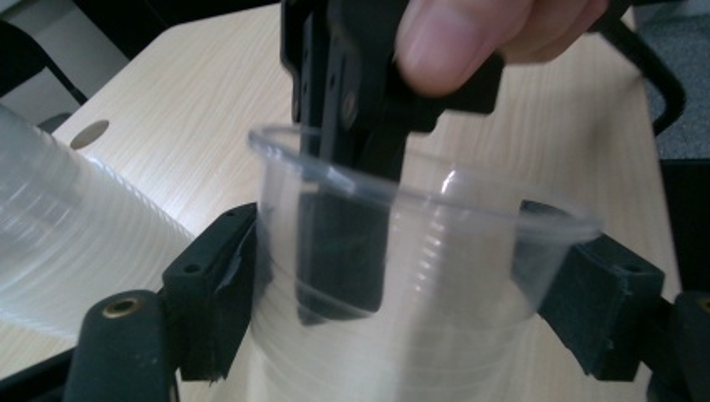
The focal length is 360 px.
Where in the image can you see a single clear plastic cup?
[419,277]

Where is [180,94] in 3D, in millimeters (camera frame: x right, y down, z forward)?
(-196, -119, 405)

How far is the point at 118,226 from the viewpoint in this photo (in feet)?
0.494

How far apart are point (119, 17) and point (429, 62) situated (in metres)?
1.524

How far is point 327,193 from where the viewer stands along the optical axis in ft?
0.219

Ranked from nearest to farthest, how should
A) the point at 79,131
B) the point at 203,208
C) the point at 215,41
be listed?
the point at 203,208
the point at 79,131
the point at 215,41

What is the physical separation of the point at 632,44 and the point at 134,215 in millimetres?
256

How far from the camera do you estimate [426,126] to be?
0.264ft

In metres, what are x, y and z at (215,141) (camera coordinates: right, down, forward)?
(-0.123, -0.053, 0.319)

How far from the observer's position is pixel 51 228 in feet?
0.423

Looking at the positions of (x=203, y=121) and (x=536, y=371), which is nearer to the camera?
(x=536, y=371)

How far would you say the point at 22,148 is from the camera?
126 mm

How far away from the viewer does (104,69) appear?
155.2 cm

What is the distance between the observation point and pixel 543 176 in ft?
0.638

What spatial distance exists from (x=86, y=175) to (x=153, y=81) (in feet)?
1.213

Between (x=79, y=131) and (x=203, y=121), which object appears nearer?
(x=203, y=121)

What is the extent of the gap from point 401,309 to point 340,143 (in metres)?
0.041

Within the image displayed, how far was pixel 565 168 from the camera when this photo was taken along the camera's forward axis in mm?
194
